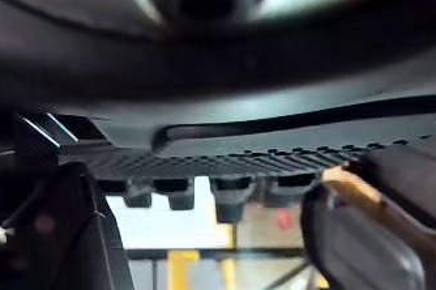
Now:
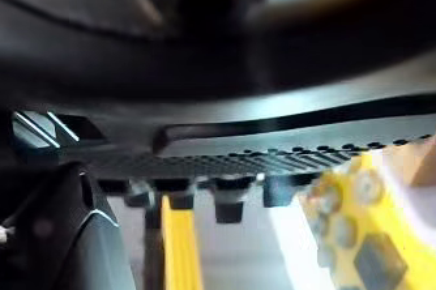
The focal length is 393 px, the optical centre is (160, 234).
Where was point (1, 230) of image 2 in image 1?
on the gripper
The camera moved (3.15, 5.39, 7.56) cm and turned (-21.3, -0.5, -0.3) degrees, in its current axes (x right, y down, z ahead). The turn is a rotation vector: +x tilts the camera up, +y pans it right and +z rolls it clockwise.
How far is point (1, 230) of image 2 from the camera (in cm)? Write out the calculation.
In image 1: it moves with the camera, so can't triangulate
Estimated depth ≈ 5.2 cm
